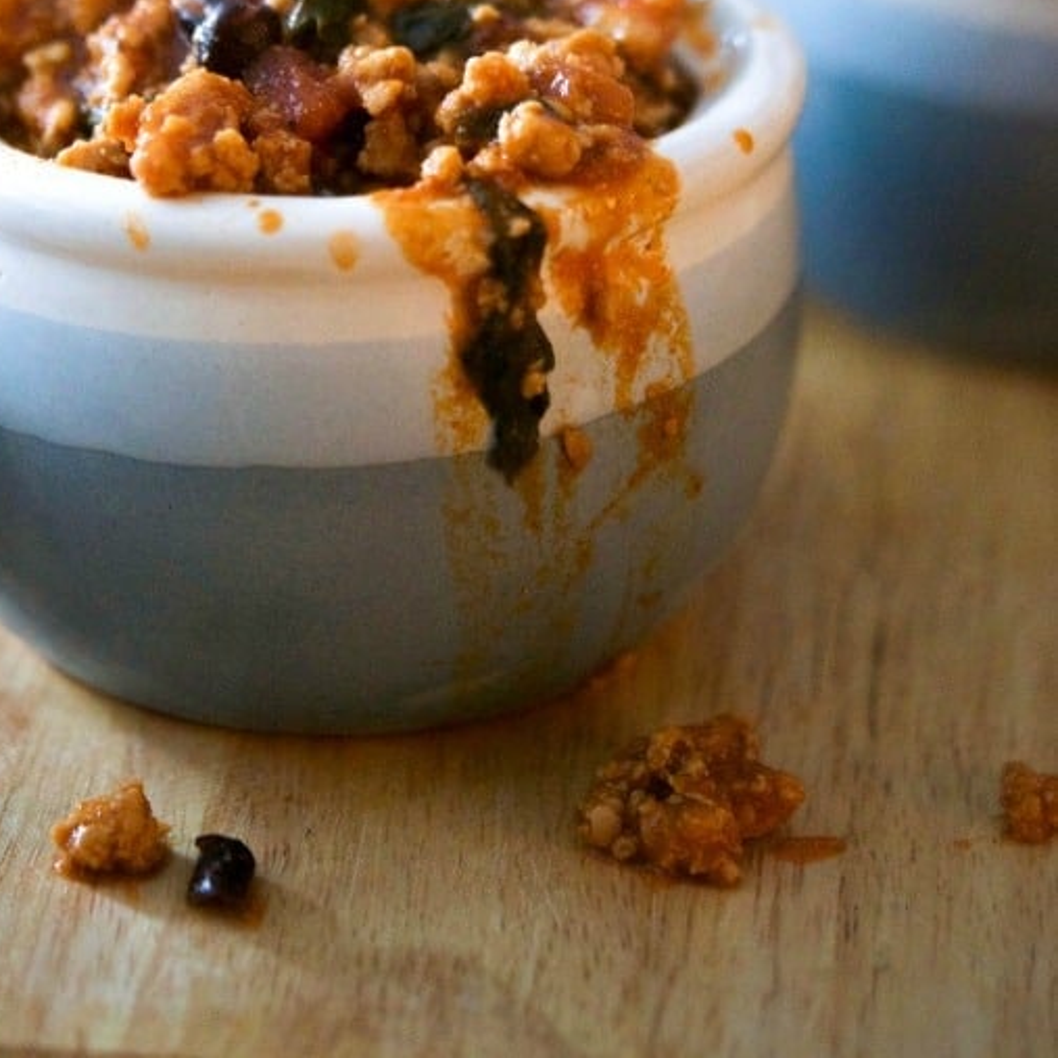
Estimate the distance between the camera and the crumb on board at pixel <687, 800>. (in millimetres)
Roughly 454 mm from the viewpoint.

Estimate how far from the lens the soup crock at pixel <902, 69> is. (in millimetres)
Its depth is about 555 mm.

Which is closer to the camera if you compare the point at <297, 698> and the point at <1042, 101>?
The point at <297, 698> is in front.

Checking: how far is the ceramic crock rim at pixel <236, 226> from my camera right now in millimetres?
Looks like 435 mm.

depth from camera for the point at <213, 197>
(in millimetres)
That's 440 mm.

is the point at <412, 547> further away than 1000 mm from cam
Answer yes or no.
No.

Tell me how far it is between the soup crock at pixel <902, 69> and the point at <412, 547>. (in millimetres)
That's roughly 142 mm.

